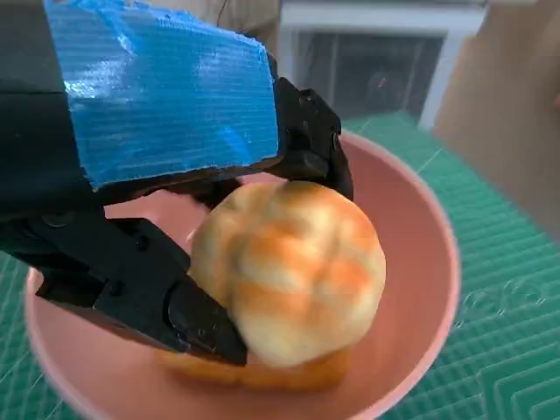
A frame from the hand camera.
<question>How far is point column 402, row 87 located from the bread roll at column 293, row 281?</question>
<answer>Just about 1187 mm.</answer>
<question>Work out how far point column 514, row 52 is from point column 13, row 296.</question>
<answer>~2790 mm</answer>
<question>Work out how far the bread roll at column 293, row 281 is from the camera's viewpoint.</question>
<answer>Depth: 111 mm.</answer>
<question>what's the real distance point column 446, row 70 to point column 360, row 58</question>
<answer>I'd say 264 mm.</answer>
